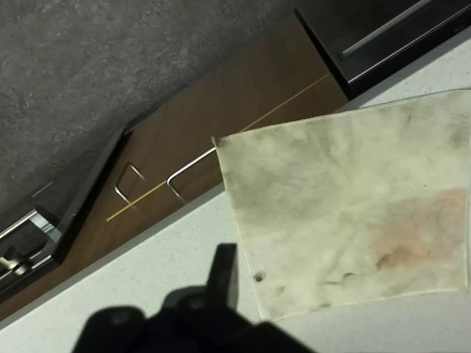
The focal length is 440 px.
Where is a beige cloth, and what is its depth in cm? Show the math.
Pixel: (348, 181)
Edge pixels: (238, 227), (468, 189)
Size in pixels = sqrt((468 - 238)**2 + (227 - 189)**2) = 233 px
True size ~ 28.9 cm
Distance = focal length * true size / size in pixels = 440 * 28.9 / 233 = 54.6 cm
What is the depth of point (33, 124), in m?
1.41
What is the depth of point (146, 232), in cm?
58.1
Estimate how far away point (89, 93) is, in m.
1.37
